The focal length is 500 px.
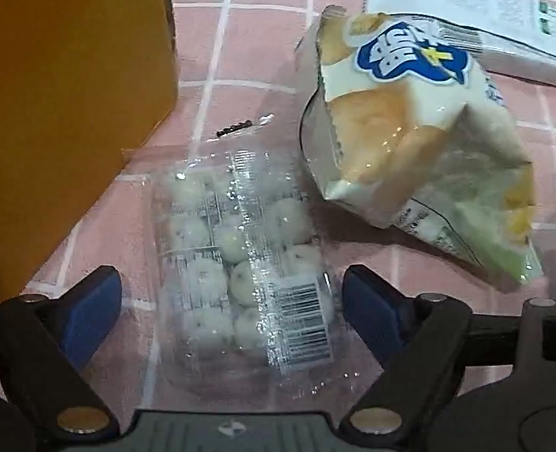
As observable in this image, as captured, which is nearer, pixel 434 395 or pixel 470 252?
pixel 434 395

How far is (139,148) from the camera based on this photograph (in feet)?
0.59

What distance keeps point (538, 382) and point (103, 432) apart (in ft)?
0.21

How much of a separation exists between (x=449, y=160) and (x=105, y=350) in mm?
121

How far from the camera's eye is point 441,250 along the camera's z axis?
0.17m

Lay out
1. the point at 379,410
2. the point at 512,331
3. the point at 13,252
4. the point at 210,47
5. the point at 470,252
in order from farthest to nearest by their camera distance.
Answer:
the point at 210,47 → the point at 470,252 → the point at 13,252 → the point at 512,331 → the point at 379,410

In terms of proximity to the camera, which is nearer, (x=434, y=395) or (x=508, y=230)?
(x=434, y=395)

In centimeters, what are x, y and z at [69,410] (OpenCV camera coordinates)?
(-2.9, 2.8, 6.5)

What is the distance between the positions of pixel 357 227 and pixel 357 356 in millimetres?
45

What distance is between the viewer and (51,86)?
0.377 ft

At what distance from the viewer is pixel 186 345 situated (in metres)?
0.15

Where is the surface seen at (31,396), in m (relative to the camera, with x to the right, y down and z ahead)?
(-0.036, 0.027, 0.066)

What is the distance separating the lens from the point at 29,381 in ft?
0.23

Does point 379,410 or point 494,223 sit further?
point 494,223

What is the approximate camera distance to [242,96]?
7.54 inches

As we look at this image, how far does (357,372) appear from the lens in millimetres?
156

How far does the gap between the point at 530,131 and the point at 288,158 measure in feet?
0.38

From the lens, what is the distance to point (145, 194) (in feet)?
0.57

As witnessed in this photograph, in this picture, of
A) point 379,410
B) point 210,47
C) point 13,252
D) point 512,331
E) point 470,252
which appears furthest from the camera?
point 210,47

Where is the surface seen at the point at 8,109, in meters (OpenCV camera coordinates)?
(-0.065, -0.027, 0.105)

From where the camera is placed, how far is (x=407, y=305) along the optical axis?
110 millimetres

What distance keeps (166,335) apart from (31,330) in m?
0.07

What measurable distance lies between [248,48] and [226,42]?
0.01 metres
